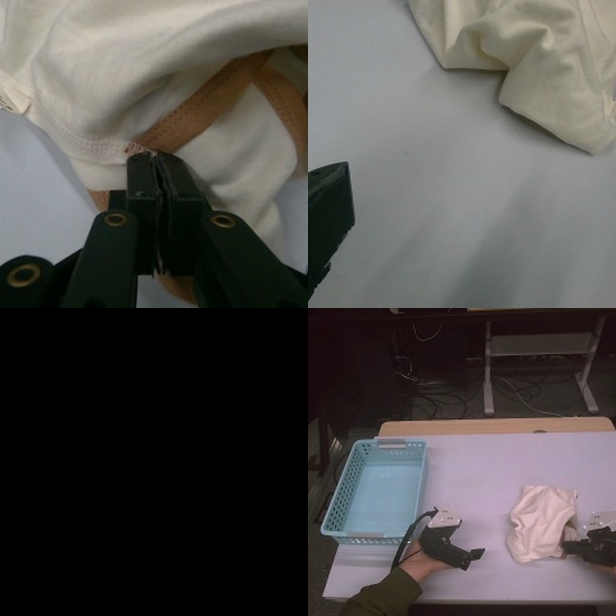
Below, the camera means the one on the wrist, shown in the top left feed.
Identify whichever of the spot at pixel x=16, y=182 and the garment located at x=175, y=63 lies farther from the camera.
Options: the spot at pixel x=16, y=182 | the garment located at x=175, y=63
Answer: the spot at pixel x=16, y=182
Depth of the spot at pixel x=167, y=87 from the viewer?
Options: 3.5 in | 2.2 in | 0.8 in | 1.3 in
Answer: 3.5 in
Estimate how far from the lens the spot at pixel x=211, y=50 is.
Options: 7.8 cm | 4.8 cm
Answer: 7.8 cm
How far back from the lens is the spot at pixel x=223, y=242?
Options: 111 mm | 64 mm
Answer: 64 mm
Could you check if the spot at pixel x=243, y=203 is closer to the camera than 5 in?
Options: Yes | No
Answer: Yes
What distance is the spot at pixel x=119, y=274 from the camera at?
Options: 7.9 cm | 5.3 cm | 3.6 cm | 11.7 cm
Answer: 5.3 cm
